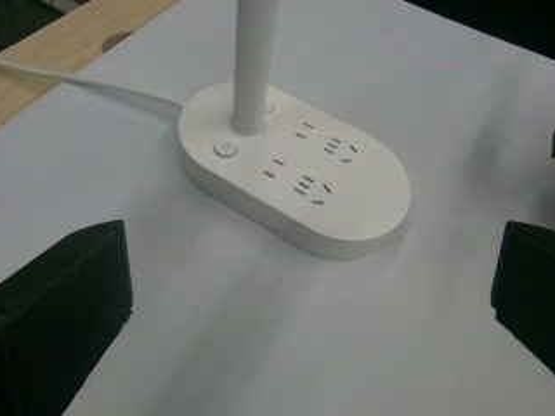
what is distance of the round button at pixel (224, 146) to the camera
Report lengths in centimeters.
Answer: I'd estimate 26.3 centimeters.
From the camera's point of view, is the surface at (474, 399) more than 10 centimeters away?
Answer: Yep.
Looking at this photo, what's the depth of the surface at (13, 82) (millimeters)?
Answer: Around 341 millimeters.
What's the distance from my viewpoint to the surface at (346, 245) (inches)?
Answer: It's 9.5 inches away.
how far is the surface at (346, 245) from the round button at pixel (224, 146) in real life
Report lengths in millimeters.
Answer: Straight line: 107 millimeters.
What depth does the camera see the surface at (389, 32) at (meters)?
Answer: 0.414 meters from the camera.
